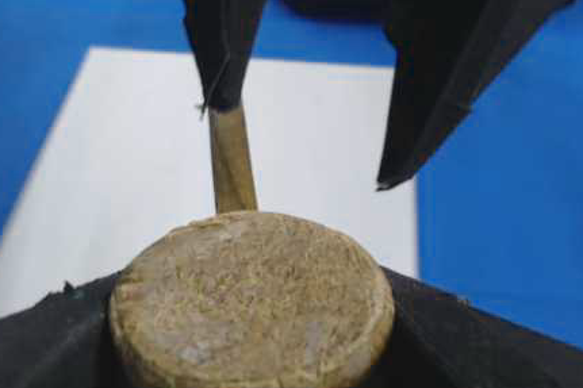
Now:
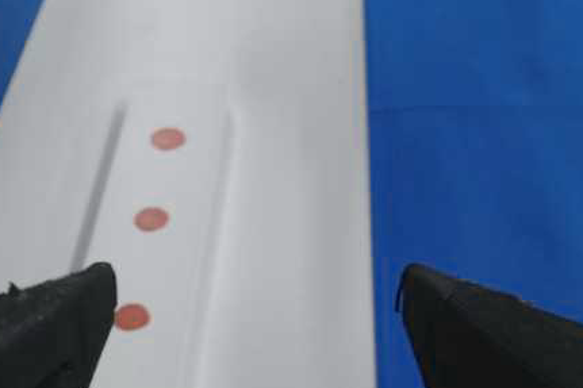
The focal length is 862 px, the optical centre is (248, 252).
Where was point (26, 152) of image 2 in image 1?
hidden
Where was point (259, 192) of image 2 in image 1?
out of view
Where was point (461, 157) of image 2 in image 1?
hidden
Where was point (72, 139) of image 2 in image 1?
hidden
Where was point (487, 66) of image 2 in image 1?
[552, 245]
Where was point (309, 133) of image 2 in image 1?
hidden
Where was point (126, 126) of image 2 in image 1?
hidden
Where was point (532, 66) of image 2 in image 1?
out of view
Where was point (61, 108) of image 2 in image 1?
[62, 260]
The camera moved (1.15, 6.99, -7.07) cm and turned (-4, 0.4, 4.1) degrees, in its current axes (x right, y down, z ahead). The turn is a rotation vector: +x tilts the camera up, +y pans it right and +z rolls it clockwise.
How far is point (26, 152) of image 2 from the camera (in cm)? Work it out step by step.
In image 1: hidden, so can't triangulate
Depth by eye ~ 51.7 cm
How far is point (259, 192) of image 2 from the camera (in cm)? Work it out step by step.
In image 1: out of view, so can't triangulate
Depth by eye ~ 48.5 cm
